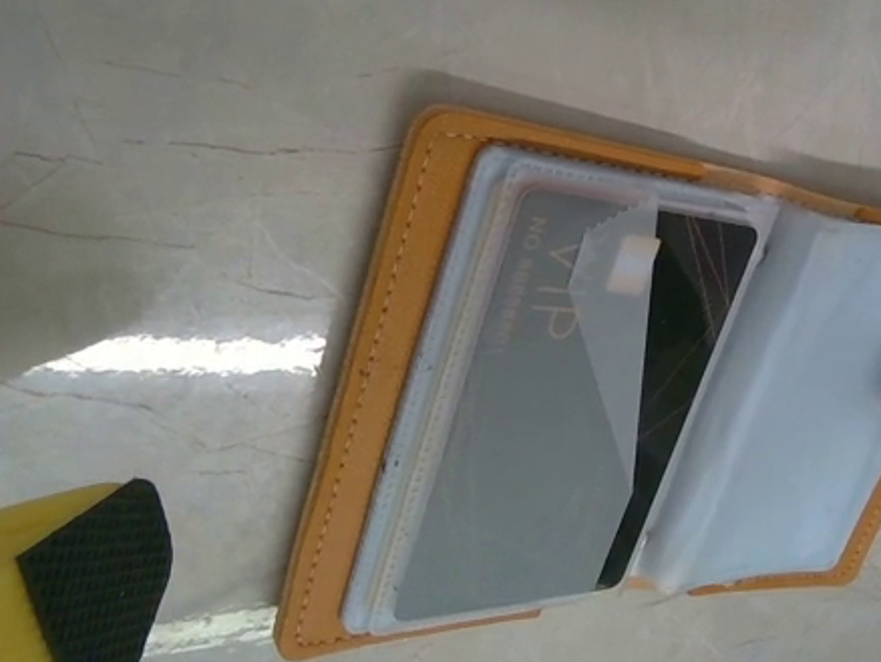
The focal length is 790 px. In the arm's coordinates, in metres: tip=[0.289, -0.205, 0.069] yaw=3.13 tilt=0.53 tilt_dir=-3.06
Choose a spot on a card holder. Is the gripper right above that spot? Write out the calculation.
Card holder: pixel (397, 347)
Going straight down, the gripper lands at: (413, 354)
Error right in the image ~ -0.002 m
Error up in the image ~ 0.001 m
Image right, in the arm's axes = (cos(yaw), sin(yaw)) = (cos(3.13), sin(3.13)) = (-1.000, 0.012)
Image up, in the arm's axes = (-sin(yaw), cos(yaw)) = (-0.012, -1.000)
Move = error right * image right + error up * image up = -0.002 * (-1.000, 0.012) + 0.001 * (-0.012, -1.000) = (0.002, -0.001) m
Goal = tip + move = (0.289, -0.205) + (0.002, -0.001) = (0.291, -0.206) m
Length of the move = sqrt(0.002**2 + (-0.001)**2) = 0.002 m
Lined up (within 0.02 m)? 0.002 < 0.02, so yes
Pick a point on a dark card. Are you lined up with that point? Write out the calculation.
Dark card: pixel (696, 326)
Going straight down, the gripper lands at: (413, 354)
Error right in the image ~ 0.056 m
Error up in the image ~ -0.010 m, after correcting for the viewing angle (in raw pixels, the point is above the landing spot)
Image right, in the arm's axes = (cos(yaw), sin(yaw)) = (cos(3.13), sin(3.13)) = (-1.000, 0.012)
Image up, in the arm's axes = (-sin(yaw), cos(yaw)) = (-0.012, -1.000)
Move = error right * image right + error up * image up = 0.056 * (-1.000, 0.012) + (-0.010) * (-0.012, -1.000) = (-0.056, 0.011) m
Goal = tip + move = (0.289, -0.205) + (-0.056, 0.011) = (0.233, -0.194) m
Length of the move = sqrt((-0.056)**2 + 0.011**2) = 0.057 m
Lined up (within 0.02 m)? 0.057 >= 0.02, so no
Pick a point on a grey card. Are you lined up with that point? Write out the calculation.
Grey card: pixel (517, 447)
Going straight down, the gripper lands at: (413, 354)
Error right in the image ~ 0.017 m
Error up in the image ~ -0.025 m
Image right, in the arm's axes = (cos(yaw), sin(yaw)) = (cos(3.13), sin(3.13)) = (-1.000, 0.012)
Image up, in the arm's axes = (-sin(yaw), cos(yaw)) = (-0.012, -1.000)
Move = error right * image right + error up * image up = 0.017 * (-1.000, 0.012) + (-0.025) * (-0.012, -1.000) = (-0.017, 0.025) m
Goal = tip + move = (0.289, -0.205) + (-0.017, 0.025) = (0.272, -0.180) m
Length of the move = sqrt((-0.017)**2 + 0.025**2) = 0.030 m
Lined up (within 0.02 m)? 0.030 >= 0.02, so no
